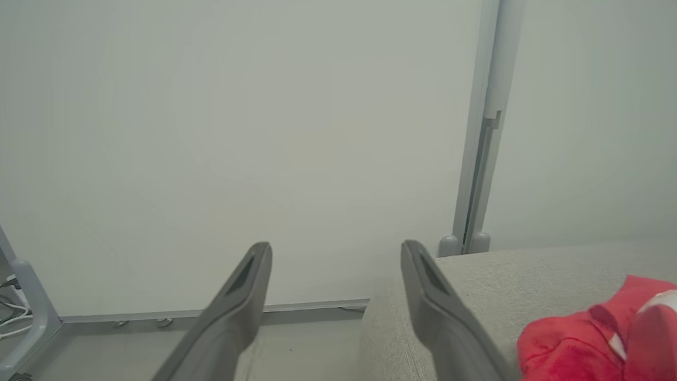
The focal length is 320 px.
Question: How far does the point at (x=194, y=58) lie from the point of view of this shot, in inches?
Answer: The camera is 22 inches from the point at (x=194, y=58).

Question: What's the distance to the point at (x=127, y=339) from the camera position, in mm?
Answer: Approximately 741 millimeters.

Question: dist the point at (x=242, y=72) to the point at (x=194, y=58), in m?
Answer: Roughly 0.08 meters.

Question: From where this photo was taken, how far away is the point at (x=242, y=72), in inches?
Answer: Roughly 22 inches.

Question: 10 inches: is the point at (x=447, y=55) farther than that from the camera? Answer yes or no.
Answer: yes

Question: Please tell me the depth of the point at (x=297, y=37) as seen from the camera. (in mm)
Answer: Close to 555 millimeters.

